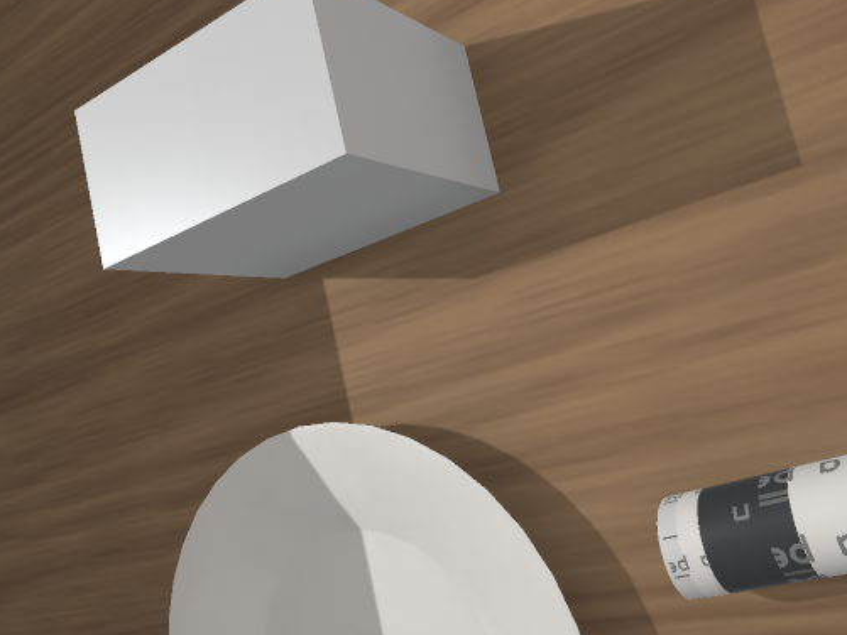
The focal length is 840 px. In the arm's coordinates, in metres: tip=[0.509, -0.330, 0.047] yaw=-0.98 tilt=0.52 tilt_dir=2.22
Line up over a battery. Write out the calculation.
Battery: at (775, 529)
Spot straight below the gripper: (731, 524)
Offset right in the picture ≈ 0.013 m
Offset up in the picture ≈ 0.001 m
Picture right, in the arm's axes = (cos(yaw), sin(yaw)) = (cos(-0.98), sin(-0.98)) = (0.557, -0.830)
Picture up, in the arm's axes = (-sin(yaw), cos(yaw)) = (0.830, 0.557)
Move = offset right × picture right + offset up × picture up = 0.013 × (0.557, -0.830) + 0.001 × (0.830, 0.557) = (0.008, -0.010) m
Goal = tip + move = (0.509, -0.330) + (0.008, -0.010) = (0.517, -0.340) m
Length of the move = √(0.008² + (-0.010)²) = 0.013 m
Already lined up (within 0.02 m)? 0.013 < 0.02, so yes
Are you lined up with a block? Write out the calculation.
Block: at (283, 137)
Spot straight below the gripper: (731, 524)
Offset right in the picture ≈ -0.125 m
Offset up in the picture ≈ 0.114 m
Picture right, in the arm's axes = (cos(yaw), sin(yaw)) = (cos(-0.98), sin(-0.98)) = (0.557, -0.830)
Picture up, in the arm's axes = (-sin(yaw), cos(yaw)) = (0.830, 0.557)
Move = offset right × picture right + offset up × picture up = -0.125 × (0.557, -0.830) + 0.114 × (0.830, 0.557) = (0.025, 0.167) m
Goal = tip + move = (0.509, -0.330) + (0.025, 0.167) = (0.534, -0.163) m
Length of the move = √(0.025² + 0.167²) = 0.169 m
Lined up (within 0.02 m)? 0.169 ≥ 0.02, so no
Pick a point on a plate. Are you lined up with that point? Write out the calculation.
Plate: at (367, 598)
Spot straight below the gripper: (731, 524)
Offset right in the picture ≈ -0.157 m
Offset up in the picture ≈ -0.061 m
Picture right, in the arm's axes = (cos(yaw), sin(yaw)) = (cos(-0.98), sin(-0.98)) = (0.557, -0.830)
Picture up, in the arm's axes = (-sin(yaw), cos(yaw)) = (0.830, 0.557)
Move = offset right × picture right + offset up × picture up = -0.157 × (0.557, -0.830) + (-0.061) × (0.830, 0.557) = (-0.138, 0.096) m
Goal = tip + move = (0.509, -0.330) + (-0.138, 0.096) = (0.371, -0.234) m
Length of the move = √((-0.138)² + 0.096²) = 0.168 m
Lined up (within 0.02 m)? 0.168 ≥ 0.02, so no
